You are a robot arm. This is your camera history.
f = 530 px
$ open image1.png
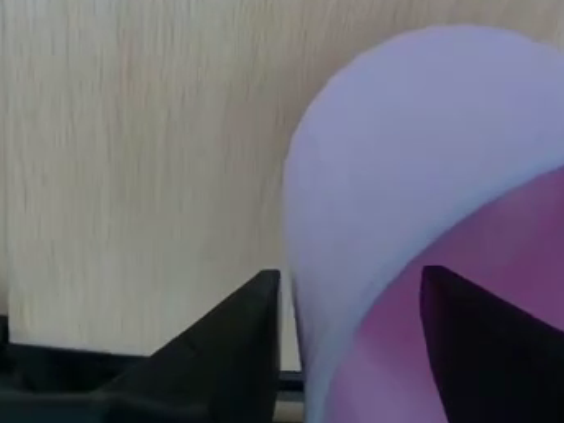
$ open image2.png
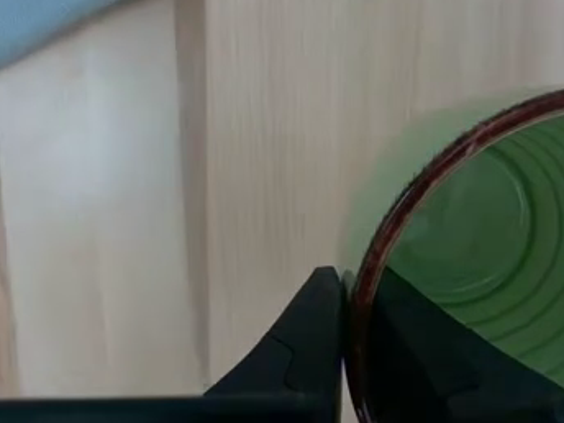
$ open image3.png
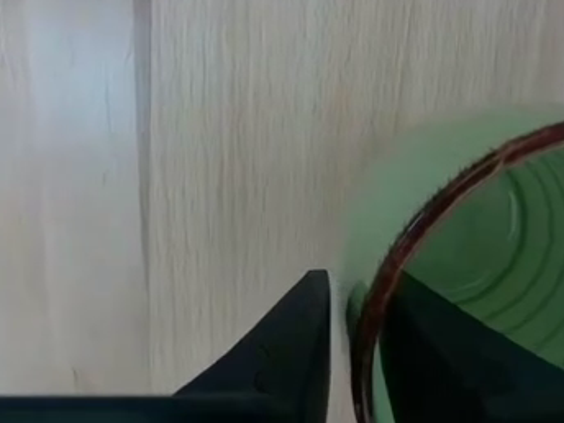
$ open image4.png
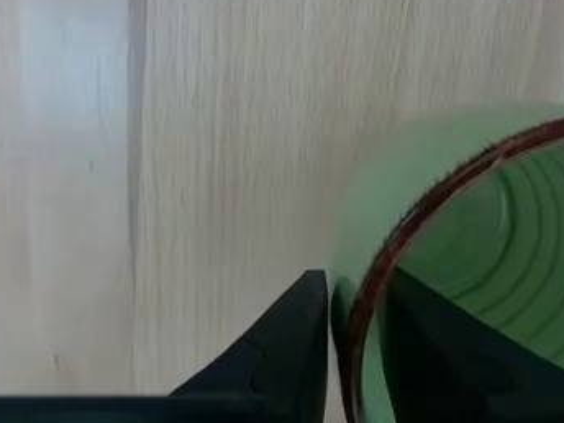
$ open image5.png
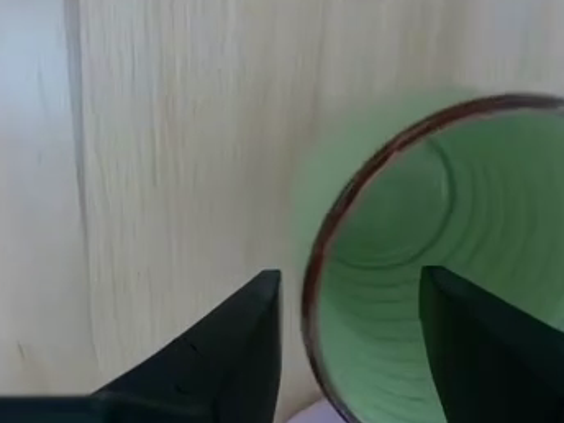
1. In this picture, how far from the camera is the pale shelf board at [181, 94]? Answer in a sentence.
The pale shelf board at [181, 94] appears at a camera distance of 19.8 centimeters.
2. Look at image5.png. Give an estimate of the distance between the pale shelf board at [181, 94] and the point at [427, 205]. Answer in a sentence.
Measured point to point, the pale shelf board at [181, 94] and the point at [427, 205] are 10.4 centimeters apart.
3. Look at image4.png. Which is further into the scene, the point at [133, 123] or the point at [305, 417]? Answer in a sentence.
Looking at the point at [133, 123] and the point at [305, 417], the one further back is the point at [133, 123].
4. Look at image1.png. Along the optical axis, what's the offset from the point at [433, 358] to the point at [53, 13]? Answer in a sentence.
The front-to-back separation from the point at [433, 358] back to the point at [53, 13] is 3.3 centimeters.
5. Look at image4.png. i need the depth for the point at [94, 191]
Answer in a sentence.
The point at [94, 191] sits 23.5 centimeters from the camera.
